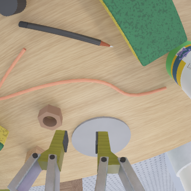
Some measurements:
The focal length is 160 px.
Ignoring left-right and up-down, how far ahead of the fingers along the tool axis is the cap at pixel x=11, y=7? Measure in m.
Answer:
0.042 metres
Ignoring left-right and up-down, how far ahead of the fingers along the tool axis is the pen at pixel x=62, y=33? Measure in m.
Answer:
0.068 metres
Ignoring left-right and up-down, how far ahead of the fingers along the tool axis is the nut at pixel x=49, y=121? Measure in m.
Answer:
0.067 metres
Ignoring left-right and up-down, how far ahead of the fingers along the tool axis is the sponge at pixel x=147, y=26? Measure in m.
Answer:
0.049 metres
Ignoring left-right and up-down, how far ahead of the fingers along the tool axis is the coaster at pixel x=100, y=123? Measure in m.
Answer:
0.078 metres
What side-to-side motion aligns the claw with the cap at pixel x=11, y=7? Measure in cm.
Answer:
Left by 6.8 centimetres
